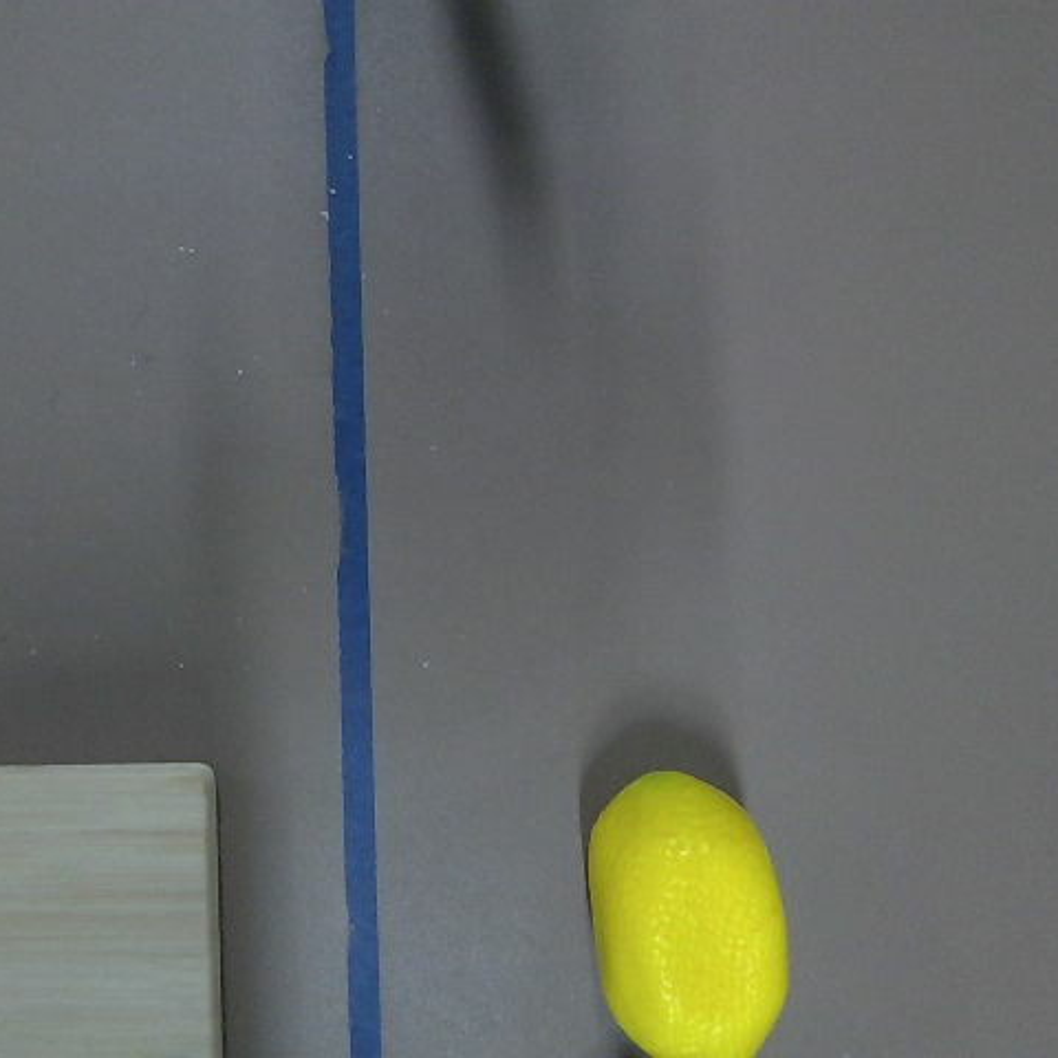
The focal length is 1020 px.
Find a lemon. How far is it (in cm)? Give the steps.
Position in the image: (684, 891)
Endpoints: (593, 926), (782, 906)
Size in the image = √((782 − 593)² + (926 − 906)²) = 190 px
Physical size ≈ 5.3 cm
Depth = focal length × physical size / size in the image = 1020 × 5.3 / 190 = 28.5 cm
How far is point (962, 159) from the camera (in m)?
0.33
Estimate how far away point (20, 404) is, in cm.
32.6
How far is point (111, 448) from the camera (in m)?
0.33
